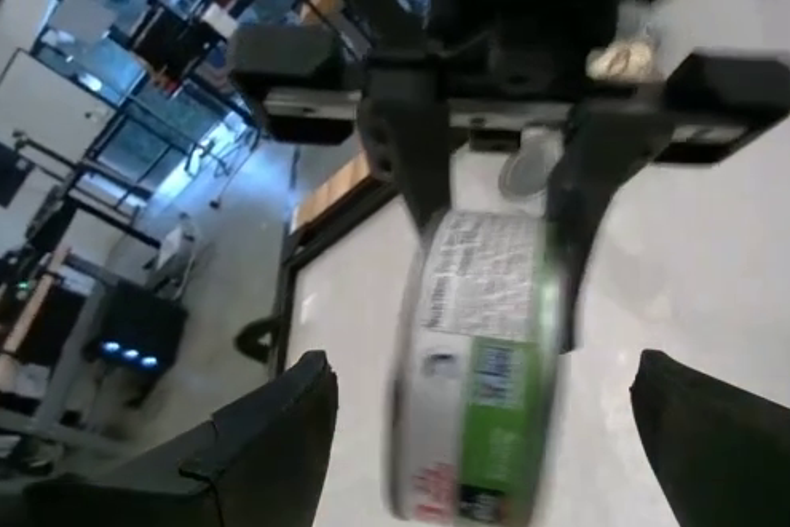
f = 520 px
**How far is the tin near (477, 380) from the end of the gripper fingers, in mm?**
About 5mm

